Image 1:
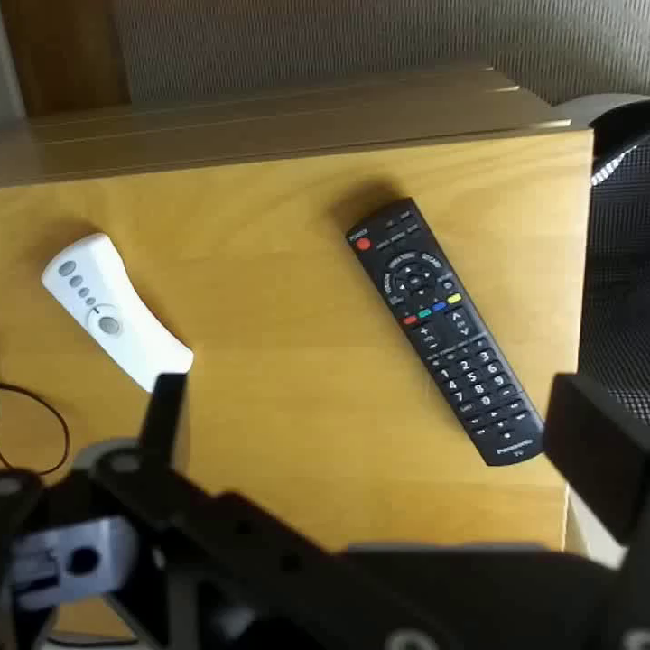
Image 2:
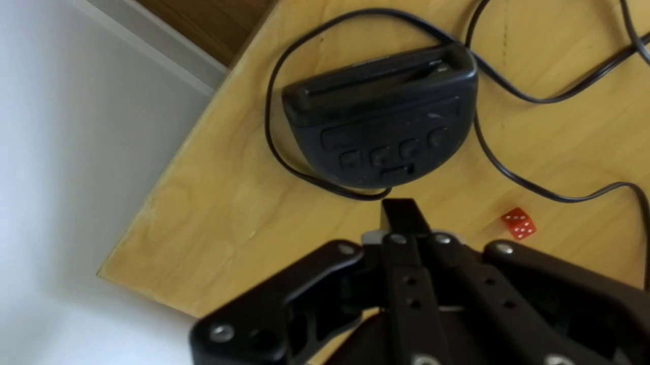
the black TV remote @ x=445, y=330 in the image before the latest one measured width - 4.9 centimetres
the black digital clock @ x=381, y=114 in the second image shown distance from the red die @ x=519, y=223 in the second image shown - 14.5 centimetres
